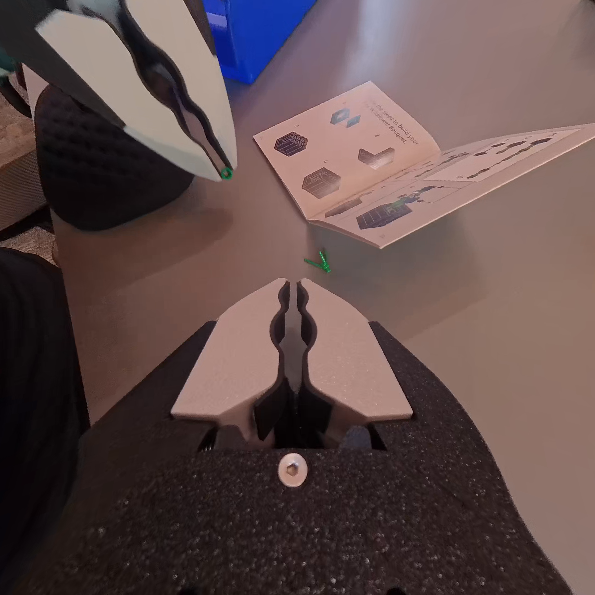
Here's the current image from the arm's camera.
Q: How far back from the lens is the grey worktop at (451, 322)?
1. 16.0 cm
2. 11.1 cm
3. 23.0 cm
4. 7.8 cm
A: 1
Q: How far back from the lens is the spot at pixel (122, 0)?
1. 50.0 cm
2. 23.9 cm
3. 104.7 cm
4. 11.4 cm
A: 4
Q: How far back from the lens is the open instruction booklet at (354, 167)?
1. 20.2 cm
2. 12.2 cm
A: 1
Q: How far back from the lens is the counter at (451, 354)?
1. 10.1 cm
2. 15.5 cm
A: 2
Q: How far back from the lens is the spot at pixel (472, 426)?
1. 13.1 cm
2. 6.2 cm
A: 2
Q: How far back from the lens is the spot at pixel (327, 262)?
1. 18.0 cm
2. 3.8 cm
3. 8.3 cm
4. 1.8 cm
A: 1
